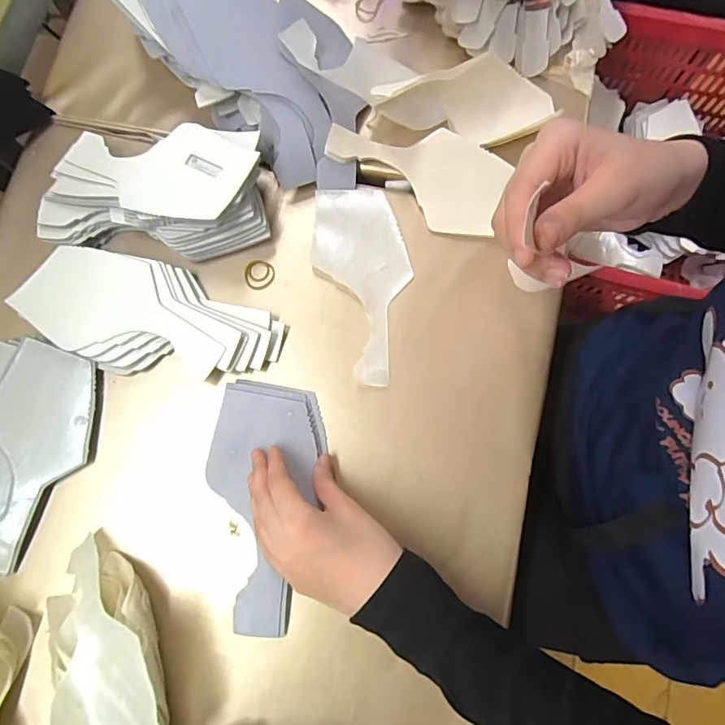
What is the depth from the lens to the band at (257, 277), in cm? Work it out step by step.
Opposite edges: (244, 275), (275, 275)
Physical size across the line of sight ≈ 2.8 cm
Size in pixels = 275 - 244 = 31 px
Focal length ≈ 460 px
Depth = focal length · physical size / size in pixels = 460 · 2.8 / 31 = 41.5 cm
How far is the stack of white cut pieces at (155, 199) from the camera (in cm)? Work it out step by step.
Opposite edges: (40, 200), (270, 231)
Physical size across the line of sight ≈ 20.2 cm
Size in pixels = √((270 - 40)² + (231 - 200)²) = 232 px
Depth = focal length · physical size / size in pixels = 460 · 20.2 / 232 = 40.1 cm
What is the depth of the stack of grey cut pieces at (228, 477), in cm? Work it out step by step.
Opposite edges: (281, 385), (234, 632)
Physical size across the line of sight ≈ 19.8 cm
Size in pixels = √((281 - 234)² + (632 - 385)²) = 251 px
Depth = focal length · physical size / size in pixels = 460 · 19.8 / 251 = 36.3 cm
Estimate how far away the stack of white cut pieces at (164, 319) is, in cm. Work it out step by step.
Opposite edges: (7, 298), (282, 349)
Physical size across the line of sight ≈ 24.2 cm
Size in pixels = √((282 - 7)² + (349 - 298)²) = 280 px
Depth = focal length · physical size / size in pixels = 460 · 24.2 / 280 = 39.8 cm
